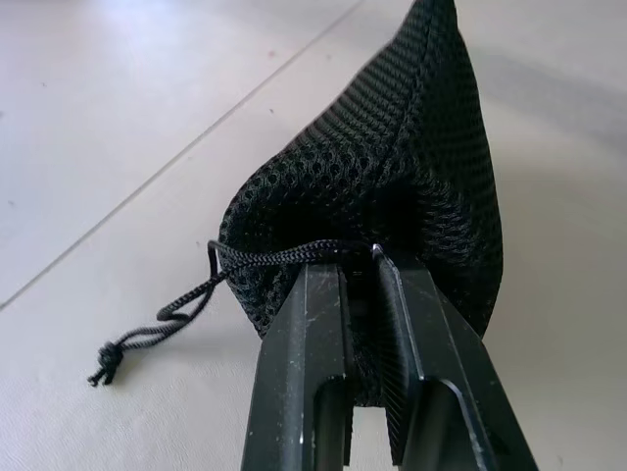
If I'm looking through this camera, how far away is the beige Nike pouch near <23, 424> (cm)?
Can't see any beige Nike pouch
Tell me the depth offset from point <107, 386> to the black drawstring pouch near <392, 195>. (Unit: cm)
-2.5
